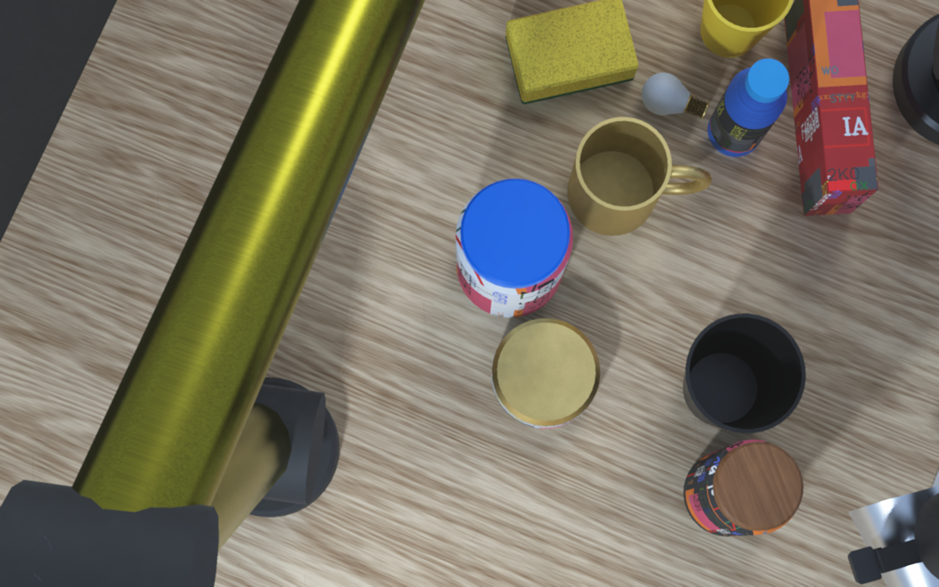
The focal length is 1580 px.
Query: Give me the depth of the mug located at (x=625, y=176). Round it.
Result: approx. 1.3 metres
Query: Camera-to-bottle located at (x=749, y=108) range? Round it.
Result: approx. 1.2 metres
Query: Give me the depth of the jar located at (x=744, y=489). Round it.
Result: approx. 1.1 metres
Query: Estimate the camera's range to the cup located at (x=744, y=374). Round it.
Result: approx. 1.3 metres
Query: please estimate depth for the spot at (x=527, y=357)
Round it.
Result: approx. 1.2 metres
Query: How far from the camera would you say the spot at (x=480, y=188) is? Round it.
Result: approx. 1.3 metres
